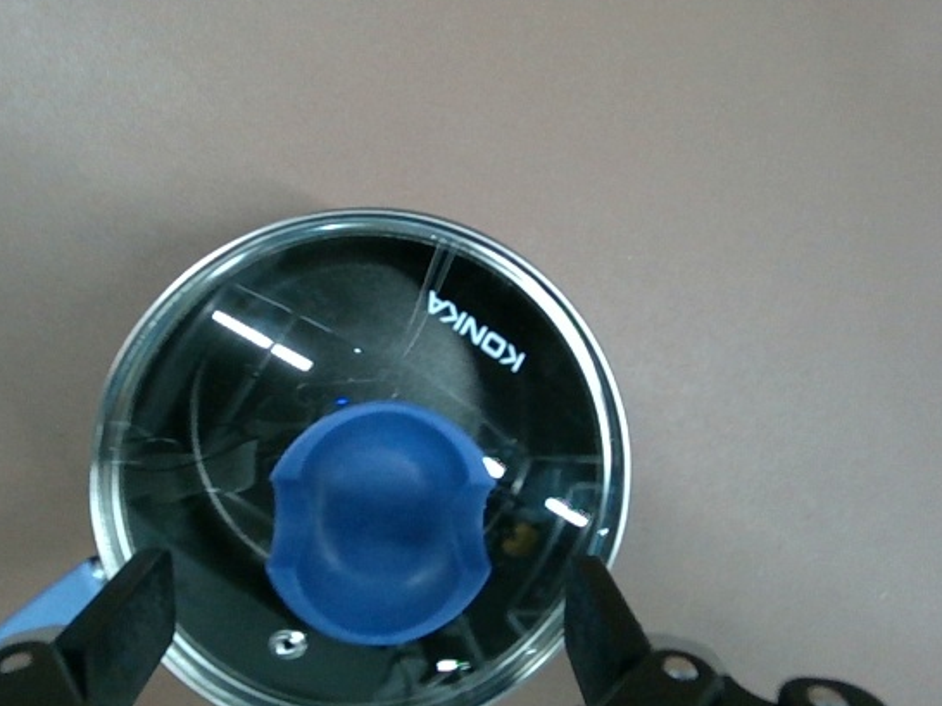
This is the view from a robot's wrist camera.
Q1. Compute the displacement from the fingertips to the blue knob @ (373, 525) in the end-effector frame. I need it in millimeters. Just the number. Positive means left and up and forward.
A1. 0, 14, 8

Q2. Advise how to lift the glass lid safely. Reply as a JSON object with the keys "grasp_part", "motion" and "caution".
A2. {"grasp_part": "blue knob in the middle of the lid", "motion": "grip the knob on opposite sides and lift straight up", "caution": "the lid is glass, so avoid knocking or dropping it"}

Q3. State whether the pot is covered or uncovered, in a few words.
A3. Covered with a lid

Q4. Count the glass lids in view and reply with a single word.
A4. One

